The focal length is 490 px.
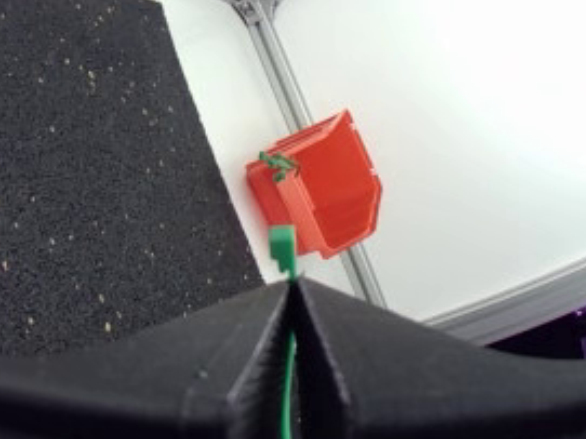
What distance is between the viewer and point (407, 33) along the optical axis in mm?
817

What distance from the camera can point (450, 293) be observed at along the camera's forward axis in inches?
34.83

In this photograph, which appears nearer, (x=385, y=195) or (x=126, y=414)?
(x=126, y=414)

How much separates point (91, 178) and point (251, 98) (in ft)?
1.486

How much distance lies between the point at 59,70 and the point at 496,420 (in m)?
0.384

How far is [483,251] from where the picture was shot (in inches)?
33.57

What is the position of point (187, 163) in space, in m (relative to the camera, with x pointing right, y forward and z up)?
(-0.106, 0.481, 0.055)

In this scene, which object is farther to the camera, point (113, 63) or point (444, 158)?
point (444, 158)

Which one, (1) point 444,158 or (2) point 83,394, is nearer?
(2) point 83,394

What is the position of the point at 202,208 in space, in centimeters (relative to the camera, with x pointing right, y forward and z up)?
(-9.0, 47.9, 1.0)

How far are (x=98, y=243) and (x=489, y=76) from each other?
28.35 inches

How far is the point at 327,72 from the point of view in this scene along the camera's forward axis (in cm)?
87.4

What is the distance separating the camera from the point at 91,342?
0.292 m

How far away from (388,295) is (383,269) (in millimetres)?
53

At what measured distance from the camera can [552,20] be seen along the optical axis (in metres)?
0.734

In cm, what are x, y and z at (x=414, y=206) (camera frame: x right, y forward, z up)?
(22.0, 87.5, 2.1)

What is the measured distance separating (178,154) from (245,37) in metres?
0.447

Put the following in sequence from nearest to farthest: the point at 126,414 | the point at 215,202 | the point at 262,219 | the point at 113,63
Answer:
the point at 126,414 < the point at 113,63 < the point at 215,202 < the point at 262,219

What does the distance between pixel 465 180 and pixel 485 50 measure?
0.772 feet

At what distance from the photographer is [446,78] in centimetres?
81.3

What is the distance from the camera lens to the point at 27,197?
0.279 metres

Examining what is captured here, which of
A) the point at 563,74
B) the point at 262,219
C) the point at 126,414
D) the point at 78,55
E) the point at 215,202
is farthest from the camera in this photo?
the point at 563,74

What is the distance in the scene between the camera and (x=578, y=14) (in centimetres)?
71.6
